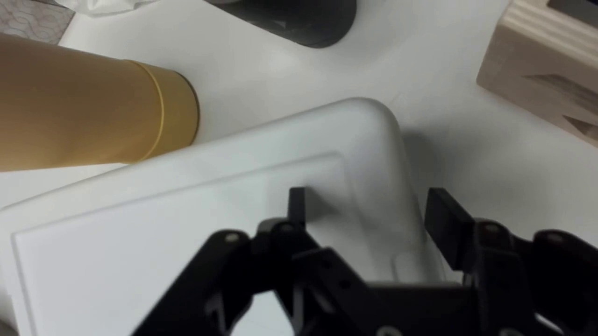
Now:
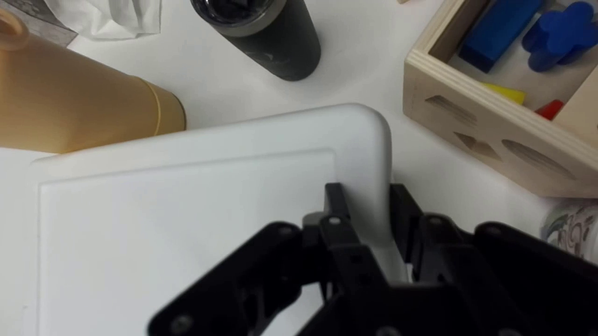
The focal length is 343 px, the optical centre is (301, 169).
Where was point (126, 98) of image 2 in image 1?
[115, 94]
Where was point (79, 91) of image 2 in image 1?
[47, 97]
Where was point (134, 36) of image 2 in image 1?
[132, 7]
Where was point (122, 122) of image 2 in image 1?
[114, 124]
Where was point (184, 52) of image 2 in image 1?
[189, 21]
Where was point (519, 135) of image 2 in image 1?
out of view
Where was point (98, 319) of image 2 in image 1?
out of view
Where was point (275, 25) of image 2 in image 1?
out of view
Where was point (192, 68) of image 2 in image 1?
[200, 41]
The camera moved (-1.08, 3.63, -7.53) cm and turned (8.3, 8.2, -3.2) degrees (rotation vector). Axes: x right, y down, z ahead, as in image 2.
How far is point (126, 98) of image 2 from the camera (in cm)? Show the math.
In image 1: (115, 94)
Lens distortion: small
With the camera's turn undone = (115, 94) rotated by (-8.3, -8.2, 3.2) degrees = (55, 128)
Shift in x = 55 - 126 = -71 px
Pixels from centre = 55 - 301 = -246 px
Depth = (focal length × move right - pixels from centre × move ahead) / shift = (343 × (-1.08) - (-246) × (-7.53)) / (-71) = (-370.44 - 1852.38) / (-71) = -2222.82 / (-71) = 31.3 cm
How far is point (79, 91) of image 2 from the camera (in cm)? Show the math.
In image 1: (47, 97)
Lens distortion: small
With the camera's turn undone = (47, 97) rotated by (-8.3, -8.2, 3.2) degrees = (-27, 125)
Shift in x = -27 - 79 = -106 px
Pixels from centre = -27 - 301 = -328 px
Depth = (focal length × move right - pixels from centre × move ahead) / shift = (343 × (-1.08) - (-328) × (-7.53)) / (-106) = (-370.44 - 2469.84) / (-106) = -2840.28 / (-106) = 26.8 cm
